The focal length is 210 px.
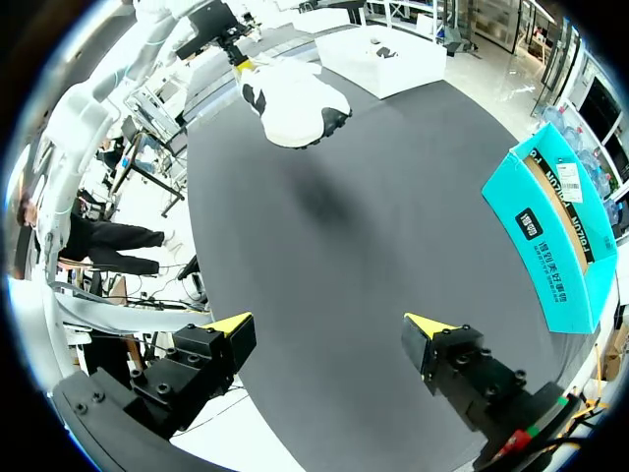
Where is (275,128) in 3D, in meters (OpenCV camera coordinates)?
(-0.065, -0.137, 0.217)

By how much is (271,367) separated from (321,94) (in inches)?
18.80

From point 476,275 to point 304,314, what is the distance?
0.348 m

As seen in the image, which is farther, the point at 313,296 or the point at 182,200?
the point at 182,200

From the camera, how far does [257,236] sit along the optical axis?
453mm

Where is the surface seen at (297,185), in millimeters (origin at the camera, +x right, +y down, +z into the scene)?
(-75, -132, 466)

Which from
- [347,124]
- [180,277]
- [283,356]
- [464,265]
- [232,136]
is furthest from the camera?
[180,277]

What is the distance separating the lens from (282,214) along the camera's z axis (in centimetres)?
45.3

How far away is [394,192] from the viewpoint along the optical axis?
1.343 feet

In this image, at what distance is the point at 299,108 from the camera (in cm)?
19.9

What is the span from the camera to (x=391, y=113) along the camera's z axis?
474mm

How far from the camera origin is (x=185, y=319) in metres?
0.721

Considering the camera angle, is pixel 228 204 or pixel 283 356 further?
pixel 228 204

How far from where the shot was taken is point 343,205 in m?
0.426

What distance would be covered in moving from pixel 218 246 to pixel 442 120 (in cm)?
69.0

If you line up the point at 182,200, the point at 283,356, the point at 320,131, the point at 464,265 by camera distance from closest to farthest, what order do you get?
the point at 320,131 < the point at 464,265 < the point at 283,356 < the point at 182,200

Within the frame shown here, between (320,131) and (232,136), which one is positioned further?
(232,136)

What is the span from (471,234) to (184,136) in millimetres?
2098

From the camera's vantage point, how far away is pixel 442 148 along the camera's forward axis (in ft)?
1.355

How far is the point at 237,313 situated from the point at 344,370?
261 mm

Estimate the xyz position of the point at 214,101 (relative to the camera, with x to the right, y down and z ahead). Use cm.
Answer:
(-68.5, -83.8, 88.0)

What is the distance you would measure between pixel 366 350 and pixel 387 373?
0.064 meters

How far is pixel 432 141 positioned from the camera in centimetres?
42.4
